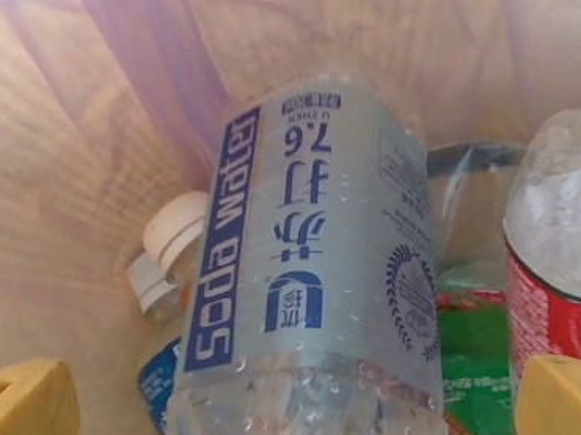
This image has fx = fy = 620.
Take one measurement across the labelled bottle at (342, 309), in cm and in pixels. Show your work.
Actual span ≈ 6.2 cm
Edge pixels: (189, 309), (434, 309)
Apparent span = 434 − 189 = 245 px
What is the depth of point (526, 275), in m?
0.143
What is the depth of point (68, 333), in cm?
22.2
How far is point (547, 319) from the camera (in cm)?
14.1
